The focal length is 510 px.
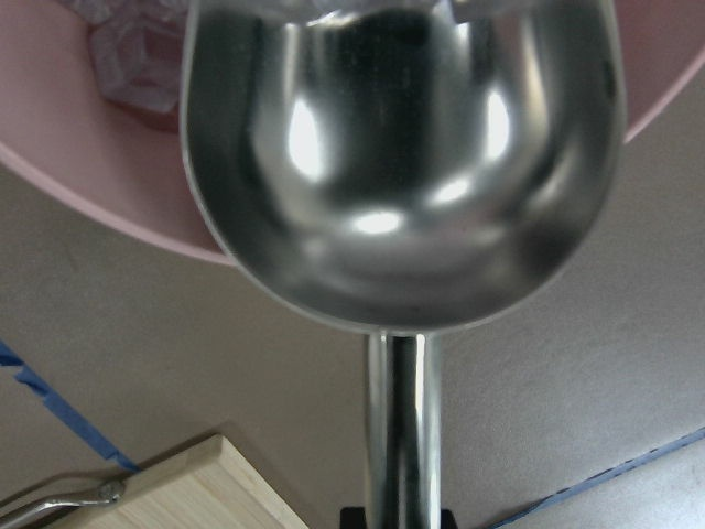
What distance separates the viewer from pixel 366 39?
0.124 metres

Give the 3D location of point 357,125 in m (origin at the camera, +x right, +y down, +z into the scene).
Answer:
(0.001, -0.034, 0.124)

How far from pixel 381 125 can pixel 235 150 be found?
3.6 centimetres

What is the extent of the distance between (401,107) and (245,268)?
0.054m

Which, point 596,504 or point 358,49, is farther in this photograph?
point 596,504

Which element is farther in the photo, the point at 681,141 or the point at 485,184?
the point at 681,141

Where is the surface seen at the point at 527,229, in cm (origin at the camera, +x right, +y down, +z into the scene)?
(4.3, -0.8, 12.5)

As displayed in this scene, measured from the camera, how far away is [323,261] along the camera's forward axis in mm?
119

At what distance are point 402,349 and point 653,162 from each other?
0.201 meters

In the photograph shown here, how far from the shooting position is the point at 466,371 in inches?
11.32

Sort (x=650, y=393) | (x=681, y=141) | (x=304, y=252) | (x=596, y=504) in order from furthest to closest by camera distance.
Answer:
(x=596, y=504)
(x=650, y=393)
(x=681, y=141)
(x=304, y=252)

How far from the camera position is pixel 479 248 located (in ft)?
0.402

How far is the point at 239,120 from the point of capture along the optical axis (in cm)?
12.1

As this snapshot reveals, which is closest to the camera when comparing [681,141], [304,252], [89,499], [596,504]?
[304,252]

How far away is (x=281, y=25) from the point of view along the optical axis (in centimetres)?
12.2

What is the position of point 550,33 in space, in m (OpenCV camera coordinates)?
(0.048, -0.056, 0.125)

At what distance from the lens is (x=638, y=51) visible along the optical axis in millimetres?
132

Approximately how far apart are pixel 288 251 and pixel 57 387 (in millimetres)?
196

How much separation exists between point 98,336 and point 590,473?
0.321 meters

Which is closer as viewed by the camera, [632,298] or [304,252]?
[304,252]

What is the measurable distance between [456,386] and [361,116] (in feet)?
0.677

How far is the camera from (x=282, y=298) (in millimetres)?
117

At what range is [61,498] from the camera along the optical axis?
0.270 meters
